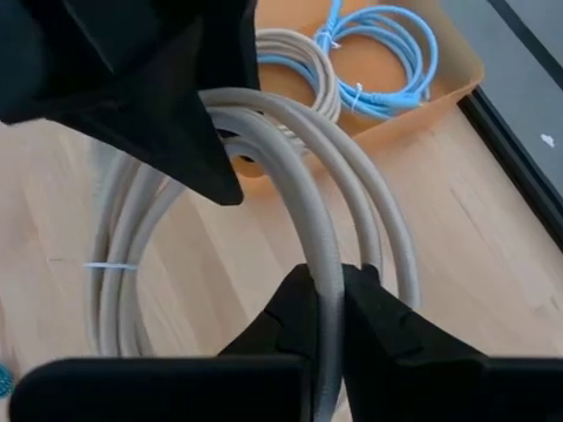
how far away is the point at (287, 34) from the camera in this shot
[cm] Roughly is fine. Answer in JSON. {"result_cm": 37}
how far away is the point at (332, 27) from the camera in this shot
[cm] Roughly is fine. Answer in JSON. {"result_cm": 41}
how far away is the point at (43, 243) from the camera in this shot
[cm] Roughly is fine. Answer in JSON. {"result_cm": 35}
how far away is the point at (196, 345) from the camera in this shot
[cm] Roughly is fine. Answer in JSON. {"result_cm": 33}
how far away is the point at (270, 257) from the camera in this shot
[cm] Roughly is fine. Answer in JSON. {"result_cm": 35}
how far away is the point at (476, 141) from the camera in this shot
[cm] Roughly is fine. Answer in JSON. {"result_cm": 40}
